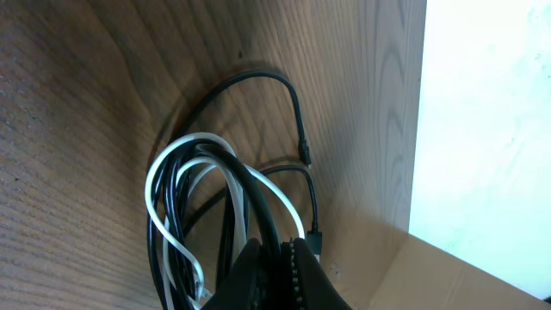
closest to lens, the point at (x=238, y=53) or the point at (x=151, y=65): the point at (x=151, y=65)
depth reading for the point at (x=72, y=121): 11.5cm
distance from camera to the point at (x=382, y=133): 40.4cm
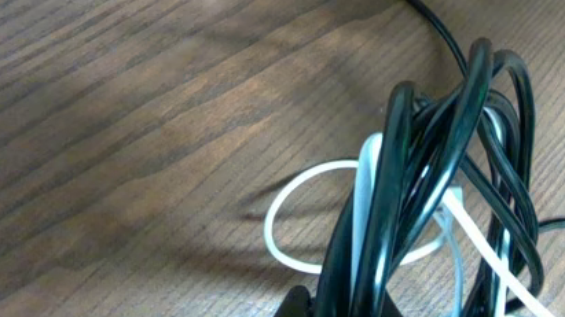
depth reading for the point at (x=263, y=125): 21.6cm
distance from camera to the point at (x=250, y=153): 21.2cm
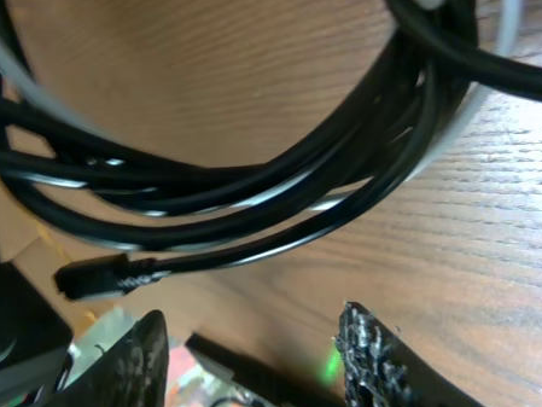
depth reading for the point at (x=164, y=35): 17.3cm
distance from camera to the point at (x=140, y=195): 7.3cm
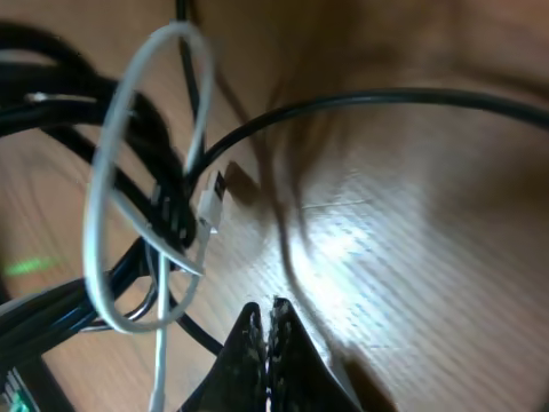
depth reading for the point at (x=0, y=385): 32.4cm
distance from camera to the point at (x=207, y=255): 18.7cm
